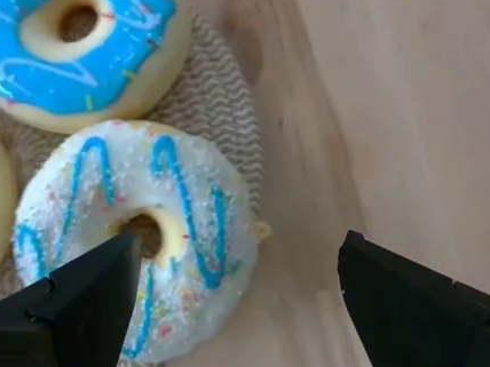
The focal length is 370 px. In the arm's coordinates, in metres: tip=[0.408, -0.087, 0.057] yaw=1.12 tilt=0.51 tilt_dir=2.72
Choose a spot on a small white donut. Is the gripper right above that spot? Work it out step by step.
Small white donut: at (132, 168)
Going straight down, the gripper lands at: (244, 252)
Offset right in the picture ~ -0.036 m
Offset up in the picture ~ 0.026 m
Picture right, in the arm's axes = (cos(yaw), sin(yaw)) = (cos(1.12), sin(1.12)) = (0.436, 0.900)
Picture up, in the arm's axes = (-sin(yaw), cos(yaw)) = (-0.900, 0.436)
Move = offset right * picture right + offset up * picture up = -0.036 * (0.436, 0.900) + 0.026 * (-0.900, 0.436) = (-0.039, -0.021) m
New position = tip + move = (0.408, -0.087) + (-0.039, -0.021) = (0.369, -0.108) m
Distance to move = sqrt((-0.039)**2 + (-0.021)**2) = 0.044 m
Lined up (within 0.02 m)? 0.044 >= 0.02, so no
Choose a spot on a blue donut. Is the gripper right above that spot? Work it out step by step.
Blue donut: at (70, 87)
Going straight down, the gripper lands at: (244, 252)
Offset right in the picture ~ -0.057 m
Offset up in the picture ~ 0.054 m
Picture right, in the arm's axes = (cos(yaw), sin(yaw)) = (cos(1.12), sin(1.12)) = (0.436, 0.900)
Picture up, in the arm's axes = (-sin(yaw), cos(yaw)) = (-0.900, 0.436)
Move = offset right * picture right + offset up * picture up = -0.057 * (0.436, 0.900) + 0.054 * (-0.900, 0.436) = (-0.073, -0.028) m
New position = tip + move = (0.408, -0.087) + (-0.073, -0.028) = (0.335, -0.115) m
Distance to move = sqrt((-0.073)**2 + (-0.028)**2) = 0.078 m
Lined up (within 0.02 m)? 0.078 >= 0.02, so no
